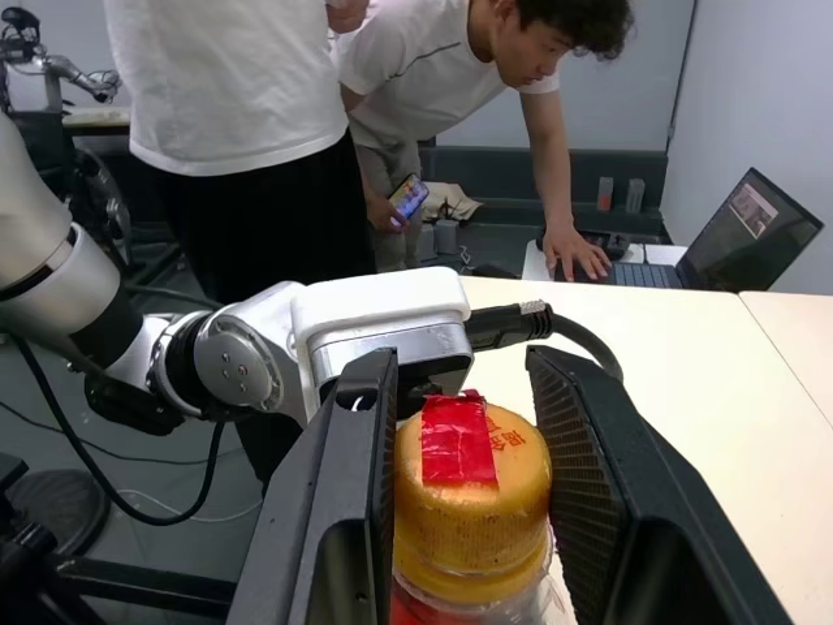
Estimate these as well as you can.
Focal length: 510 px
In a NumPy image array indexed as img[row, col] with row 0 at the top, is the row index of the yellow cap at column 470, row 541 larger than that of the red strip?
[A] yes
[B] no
[A]
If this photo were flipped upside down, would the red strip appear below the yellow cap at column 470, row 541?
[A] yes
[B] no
[A]
